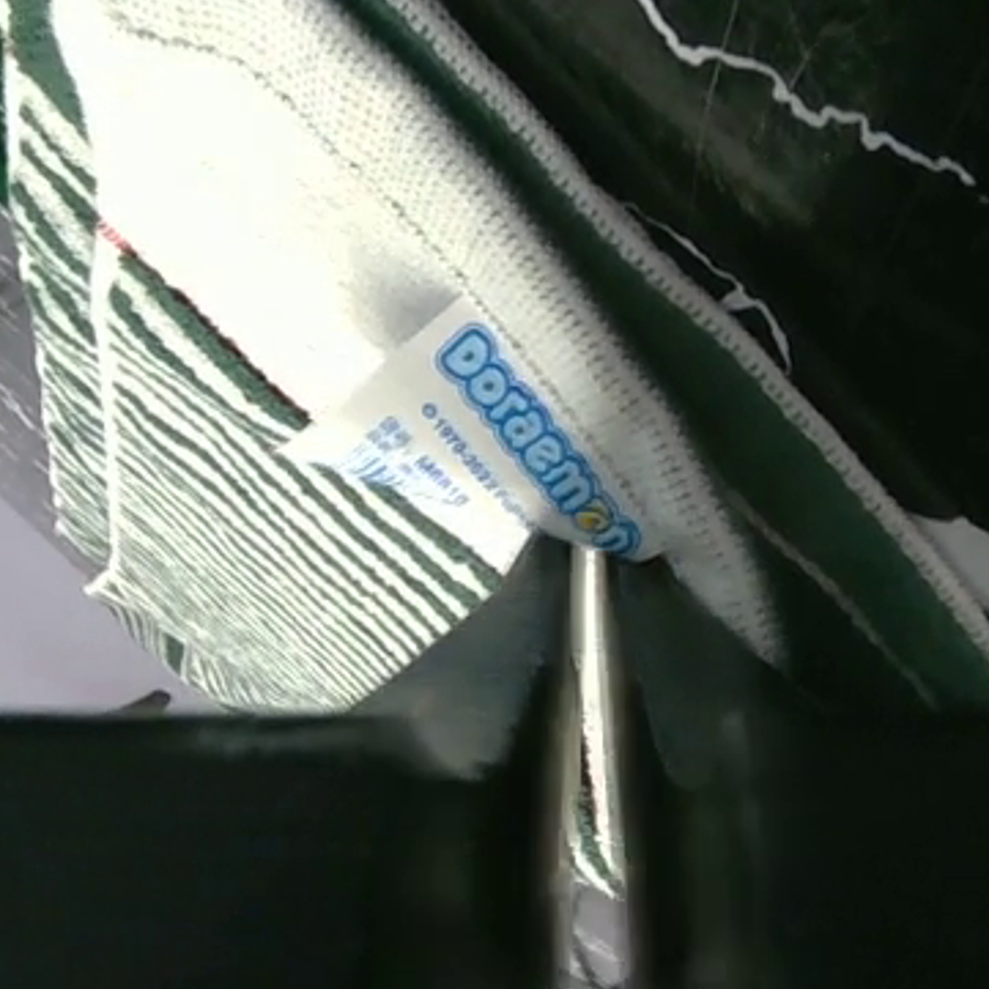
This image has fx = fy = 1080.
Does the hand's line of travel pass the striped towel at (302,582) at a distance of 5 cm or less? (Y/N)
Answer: N
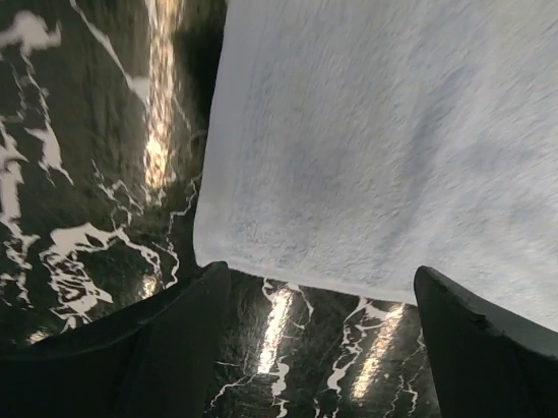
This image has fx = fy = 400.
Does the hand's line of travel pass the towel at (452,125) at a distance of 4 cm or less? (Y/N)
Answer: N
